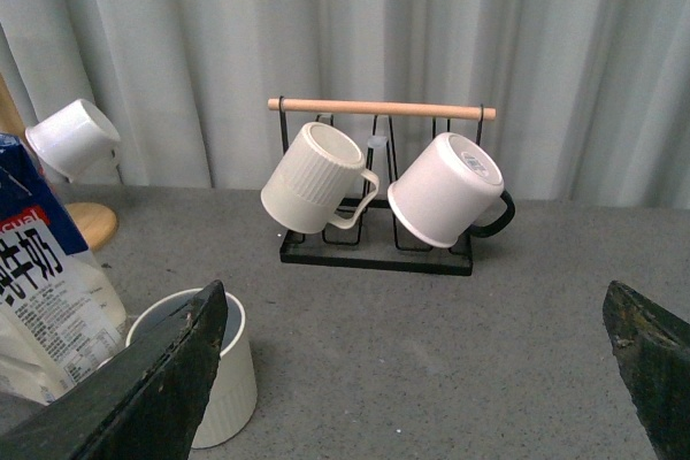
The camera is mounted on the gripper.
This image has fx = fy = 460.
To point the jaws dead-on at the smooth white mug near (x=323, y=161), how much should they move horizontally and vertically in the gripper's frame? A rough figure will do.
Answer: Move 5 centimeters left and 13 centimeters down.
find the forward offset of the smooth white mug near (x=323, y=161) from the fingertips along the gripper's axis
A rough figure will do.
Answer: 32 centimeters from the fingertips.
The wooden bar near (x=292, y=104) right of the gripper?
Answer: No.
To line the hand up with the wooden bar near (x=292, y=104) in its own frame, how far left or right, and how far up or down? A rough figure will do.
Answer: The gripper should go 9 centimeters left and 11 centimeters down.
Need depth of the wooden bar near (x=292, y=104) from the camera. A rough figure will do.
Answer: About 52 centimeters from the camera.
